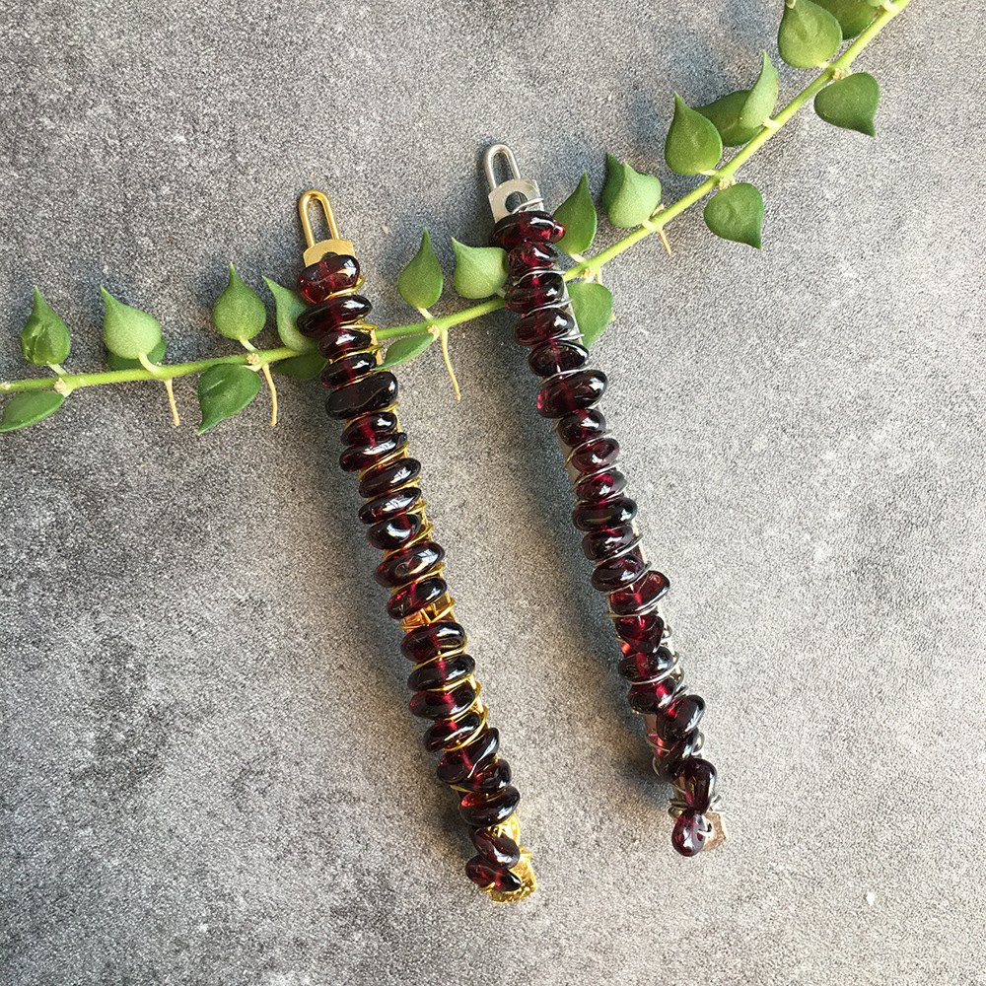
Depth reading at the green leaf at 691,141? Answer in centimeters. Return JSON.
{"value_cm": 14.5}

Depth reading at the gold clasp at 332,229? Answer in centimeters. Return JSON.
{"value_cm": 14.3}

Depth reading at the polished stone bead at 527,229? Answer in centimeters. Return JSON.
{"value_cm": 14.0}

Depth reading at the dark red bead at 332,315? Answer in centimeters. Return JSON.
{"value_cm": 13.6}

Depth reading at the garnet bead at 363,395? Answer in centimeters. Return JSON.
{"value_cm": 13.5}

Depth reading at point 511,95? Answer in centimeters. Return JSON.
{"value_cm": 14.9}

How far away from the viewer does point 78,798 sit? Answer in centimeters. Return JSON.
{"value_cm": 13.9}

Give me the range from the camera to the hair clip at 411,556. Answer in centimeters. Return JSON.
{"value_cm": 13.7}

